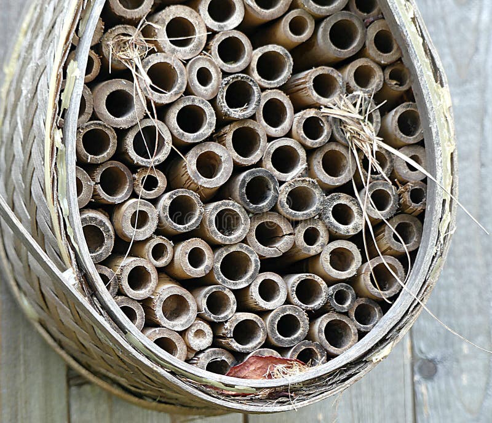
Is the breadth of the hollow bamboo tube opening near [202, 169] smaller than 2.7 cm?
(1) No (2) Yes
2
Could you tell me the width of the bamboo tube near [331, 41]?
1.1 cm
